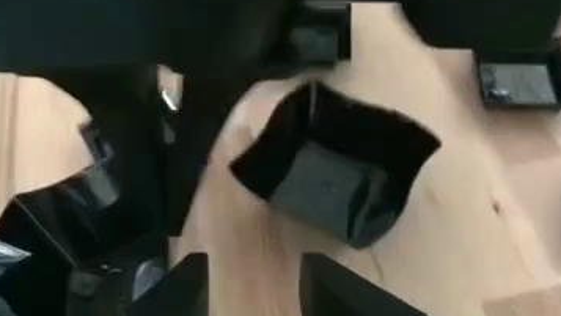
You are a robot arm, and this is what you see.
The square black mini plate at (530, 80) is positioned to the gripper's right.
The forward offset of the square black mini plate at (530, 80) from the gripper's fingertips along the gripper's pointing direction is 23.2 centimetres.
